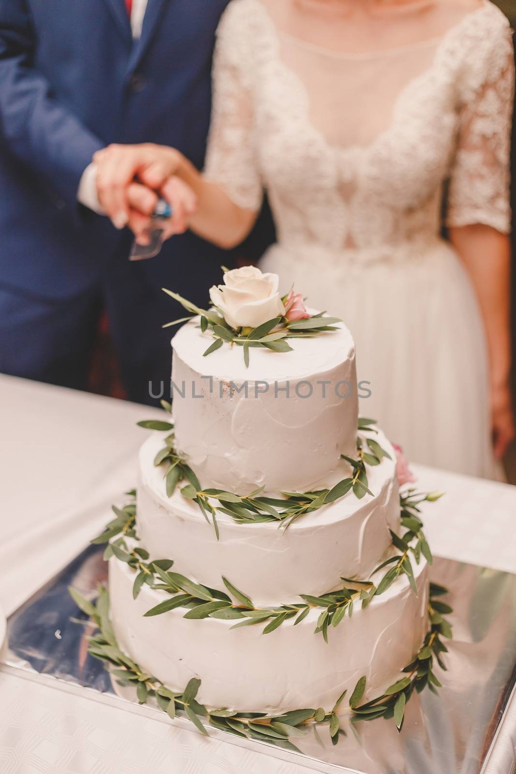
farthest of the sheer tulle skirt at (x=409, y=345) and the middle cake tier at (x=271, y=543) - the sheer tulle skirt
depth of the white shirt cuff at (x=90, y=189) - 158.1 cm
